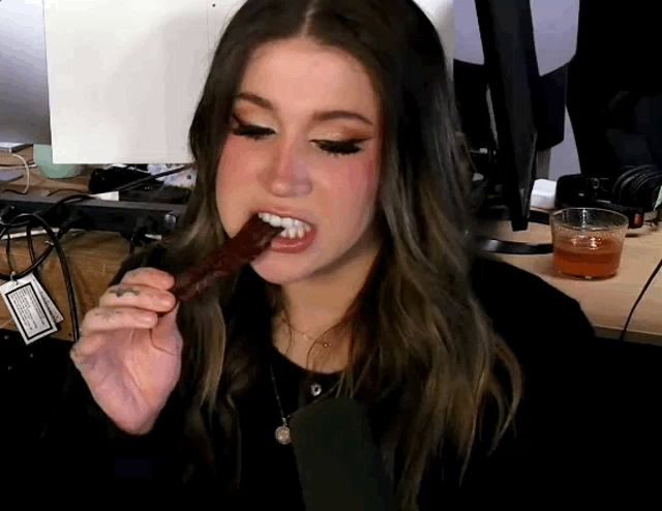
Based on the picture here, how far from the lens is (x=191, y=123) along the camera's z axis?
3.33 feet

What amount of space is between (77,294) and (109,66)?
11.3 inches

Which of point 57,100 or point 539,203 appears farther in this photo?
point 539,203

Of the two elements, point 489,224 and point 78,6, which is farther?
point 489,224

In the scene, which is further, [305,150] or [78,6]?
[78,6]

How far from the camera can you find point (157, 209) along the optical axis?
116 centimetres

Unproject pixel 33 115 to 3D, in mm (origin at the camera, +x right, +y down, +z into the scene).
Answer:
(-391, -184, 1180)

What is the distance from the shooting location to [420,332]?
0.94 m

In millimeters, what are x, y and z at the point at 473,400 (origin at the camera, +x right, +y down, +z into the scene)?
(147, 150, 926)

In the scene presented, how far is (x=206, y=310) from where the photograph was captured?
39.3 inches

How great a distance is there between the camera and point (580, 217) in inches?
46.8

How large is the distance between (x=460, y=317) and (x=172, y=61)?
0.49 meters

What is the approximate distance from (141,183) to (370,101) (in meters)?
0.56

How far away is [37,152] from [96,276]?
42 centimetres

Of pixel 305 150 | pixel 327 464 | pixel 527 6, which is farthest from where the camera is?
pixel 527 6

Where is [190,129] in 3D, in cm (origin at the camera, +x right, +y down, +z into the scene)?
(-16, -14, 100)

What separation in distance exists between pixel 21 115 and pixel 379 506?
0.78 meters

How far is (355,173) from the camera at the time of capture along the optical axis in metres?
0.83

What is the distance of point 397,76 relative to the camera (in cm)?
84

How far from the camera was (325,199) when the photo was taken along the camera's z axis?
817 millimetres

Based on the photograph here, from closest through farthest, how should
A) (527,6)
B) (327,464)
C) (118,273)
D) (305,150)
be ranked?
(327,464), (305,150), (118,273), (527,6)

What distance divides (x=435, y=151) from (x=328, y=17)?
0.56 ft

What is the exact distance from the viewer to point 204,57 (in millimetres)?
1121
